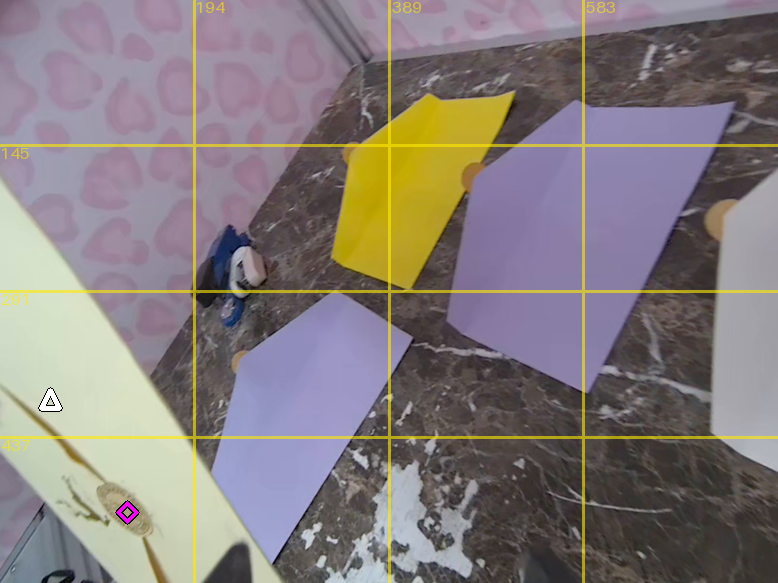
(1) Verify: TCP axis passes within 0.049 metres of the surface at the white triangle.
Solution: no
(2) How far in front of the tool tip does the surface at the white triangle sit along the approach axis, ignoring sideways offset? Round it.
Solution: approx. 0.06 metres
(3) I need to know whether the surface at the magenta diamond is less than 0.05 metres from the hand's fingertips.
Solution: no
